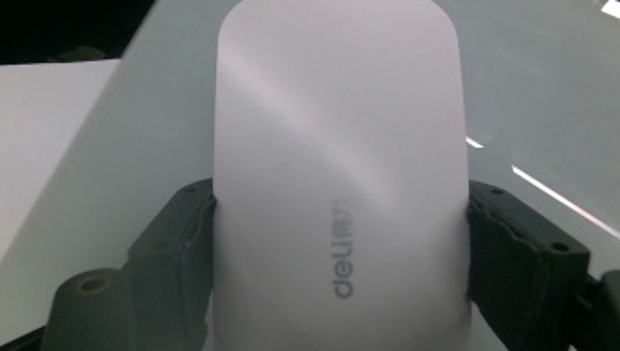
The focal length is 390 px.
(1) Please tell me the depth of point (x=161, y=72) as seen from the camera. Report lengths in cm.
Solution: 15.4 centimeters
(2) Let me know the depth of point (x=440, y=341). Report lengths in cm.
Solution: 8.4 centimeters
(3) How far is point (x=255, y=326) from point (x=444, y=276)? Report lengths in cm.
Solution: 4.3 centimeters
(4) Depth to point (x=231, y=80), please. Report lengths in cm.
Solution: 9.5 centimeters
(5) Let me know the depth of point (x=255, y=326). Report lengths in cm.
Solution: 8.4 centimeters
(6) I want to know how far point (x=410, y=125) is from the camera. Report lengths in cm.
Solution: 9.2 centimeters
